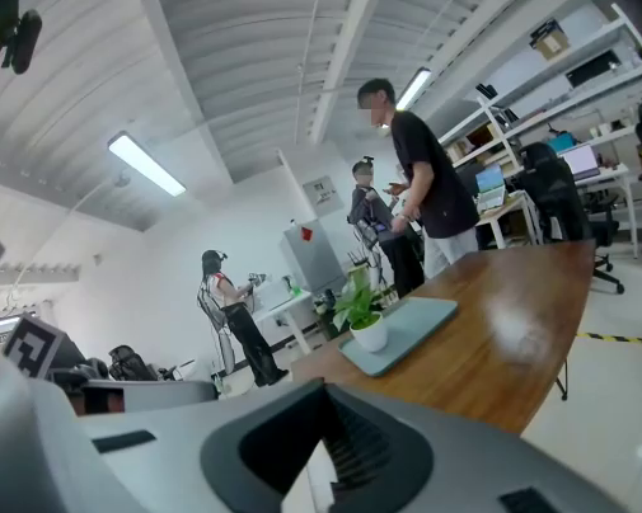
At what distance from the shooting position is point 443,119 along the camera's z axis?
119.40 inches

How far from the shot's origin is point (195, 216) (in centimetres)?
275.8

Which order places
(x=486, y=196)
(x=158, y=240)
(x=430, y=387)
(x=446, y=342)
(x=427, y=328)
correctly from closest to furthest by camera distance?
(x=430, y=387) → (x=446, y=342) → (x=427, y=328) → (x=486, y=196) → (x=158, y=240)

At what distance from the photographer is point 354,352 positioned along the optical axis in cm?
52.6

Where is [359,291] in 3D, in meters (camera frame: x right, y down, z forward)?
(0.103, 0.093, 0.504)

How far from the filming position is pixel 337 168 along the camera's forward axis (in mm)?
3130

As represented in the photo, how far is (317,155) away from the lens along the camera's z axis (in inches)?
121.82

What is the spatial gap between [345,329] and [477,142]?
353.0 centimetres

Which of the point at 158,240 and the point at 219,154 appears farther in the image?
the point at 158,240

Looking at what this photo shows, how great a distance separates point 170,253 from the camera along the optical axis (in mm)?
2610

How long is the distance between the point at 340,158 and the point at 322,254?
1847 millimetres

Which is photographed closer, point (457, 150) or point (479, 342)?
point (479, 342)

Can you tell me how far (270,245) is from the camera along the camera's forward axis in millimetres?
2898

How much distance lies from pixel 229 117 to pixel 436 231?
2461 millimetres

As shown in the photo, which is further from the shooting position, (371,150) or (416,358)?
(371,150)

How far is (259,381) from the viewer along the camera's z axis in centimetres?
196.6

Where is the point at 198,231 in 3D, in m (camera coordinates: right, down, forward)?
(-1.909, -0.423, 2.741)

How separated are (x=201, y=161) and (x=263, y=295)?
2095mm

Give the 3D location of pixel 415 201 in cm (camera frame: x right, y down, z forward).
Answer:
(47.3, -28.7, 91.0)

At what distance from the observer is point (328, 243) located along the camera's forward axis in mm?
2548

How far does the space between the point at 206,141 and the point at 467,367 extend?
273.3cm

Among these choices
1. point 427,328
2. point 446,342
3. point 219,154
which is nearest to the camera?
point 446,342

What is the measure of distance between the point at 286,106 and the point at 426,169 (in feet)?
7.420
